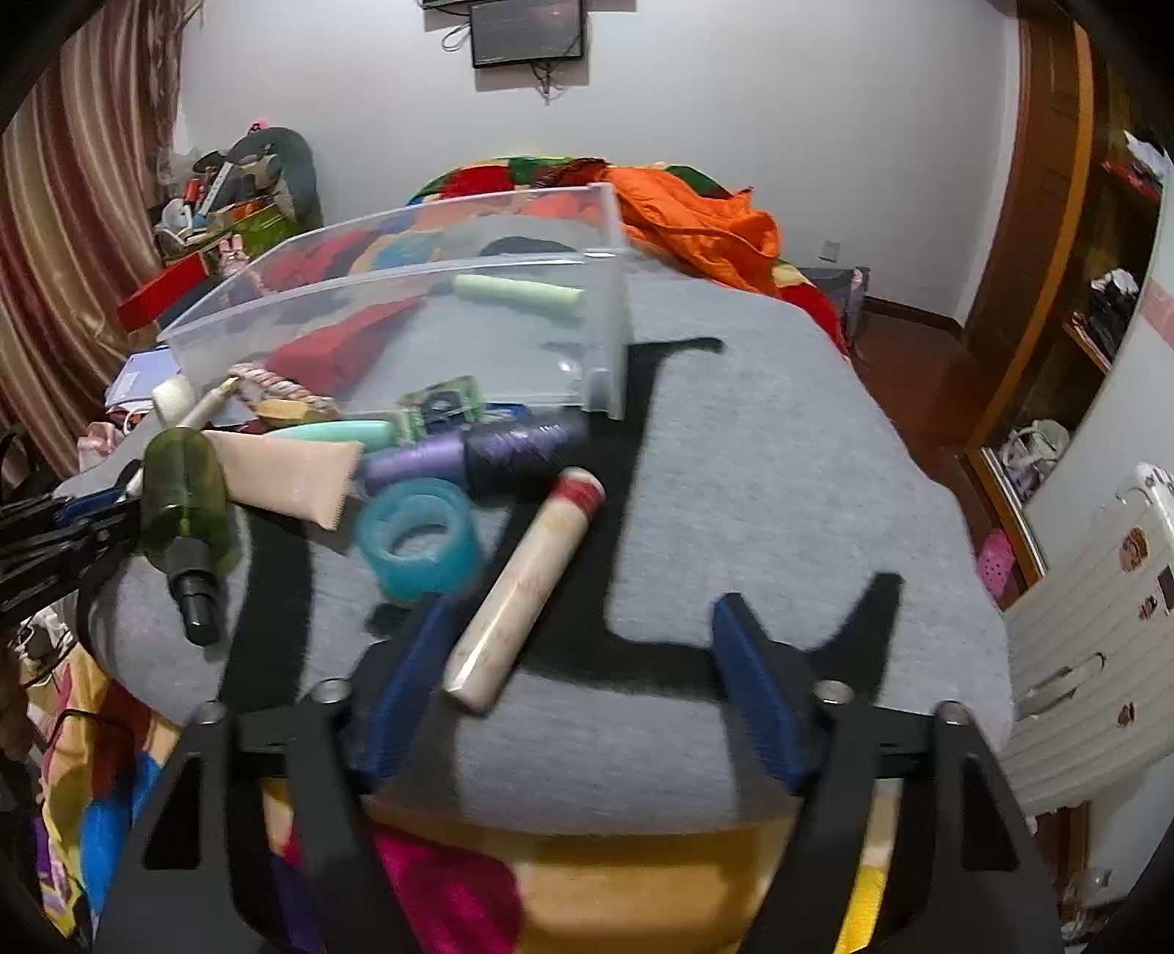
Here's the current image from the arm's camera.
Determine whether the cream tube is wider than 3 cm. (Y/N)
N
